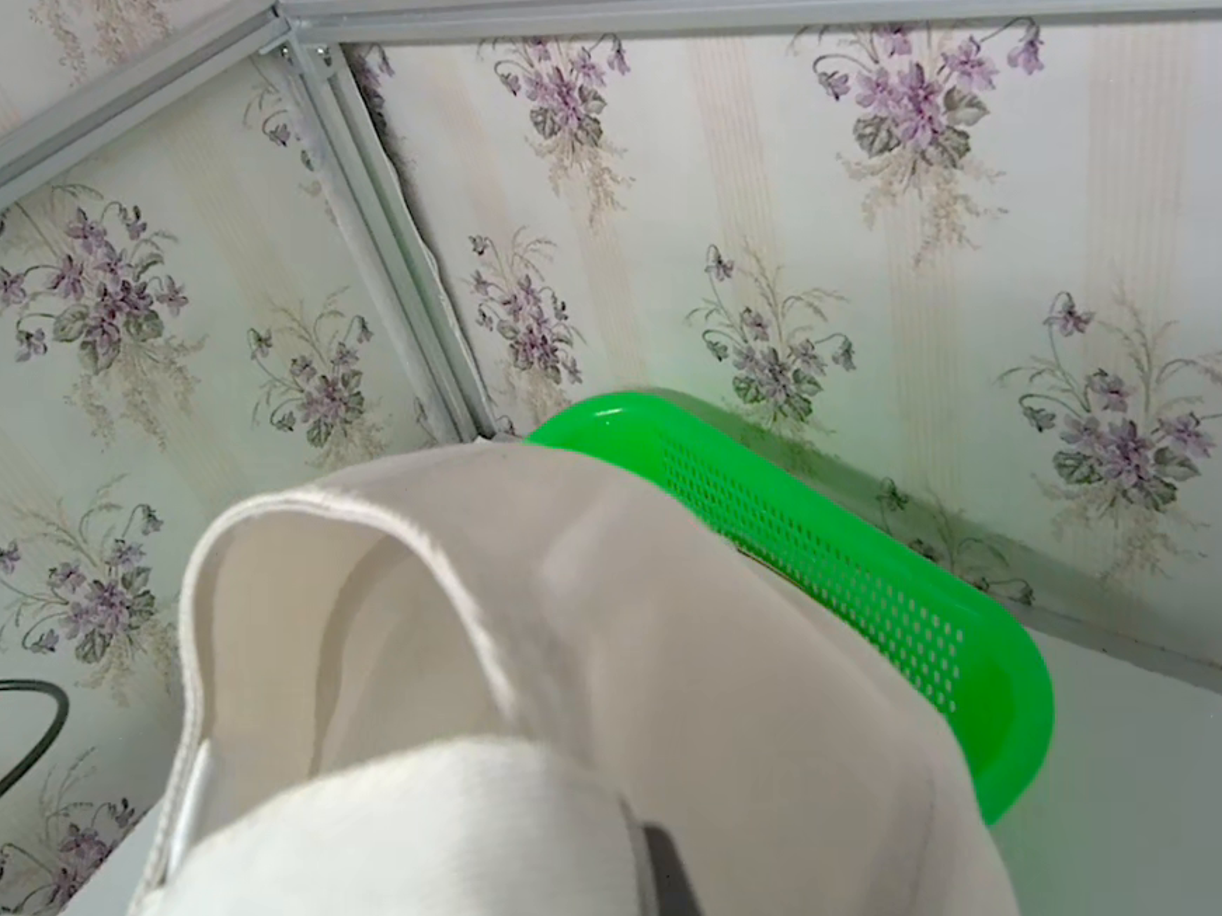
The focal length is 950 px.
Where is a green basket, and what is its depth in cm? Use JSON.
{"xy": [940, 626], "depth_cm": 50.3}
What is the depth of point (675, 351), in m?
0.70
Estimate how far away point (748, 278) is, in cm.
61.6
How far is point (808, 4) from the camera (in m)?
0.43
